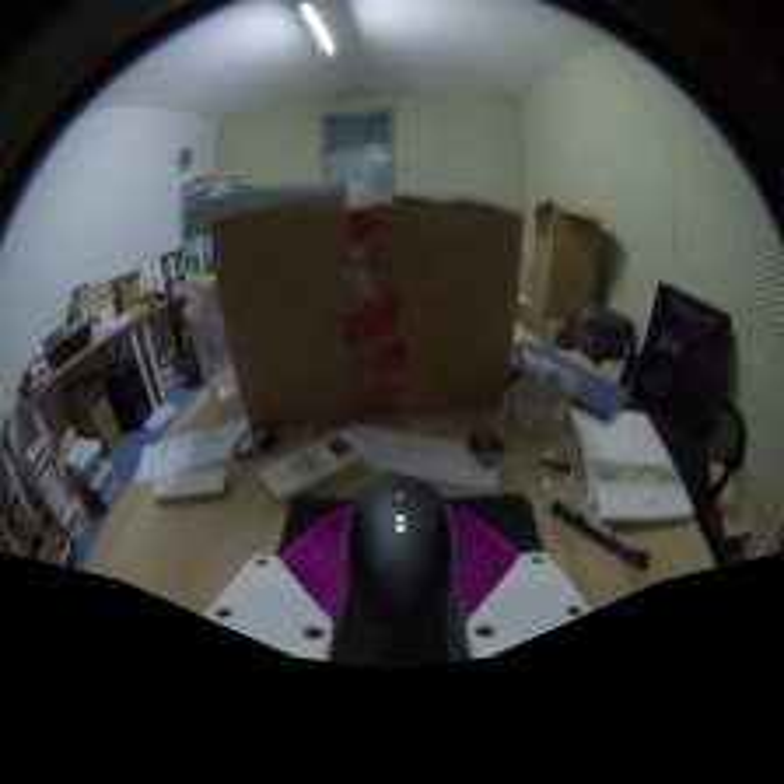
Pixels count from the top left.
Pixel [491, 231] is 273 mm above the work surface.
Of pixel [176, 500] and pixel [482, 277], pixel [176, 500] is lower.
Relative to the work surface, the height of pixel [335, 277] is 214 mm.
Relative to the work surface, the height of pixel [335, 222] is 282 mm.
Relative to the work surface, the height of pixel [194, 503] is 0 mm.
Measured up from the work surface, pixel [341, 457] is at 16 mm.
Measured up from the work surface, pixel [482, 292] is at 188 mm.
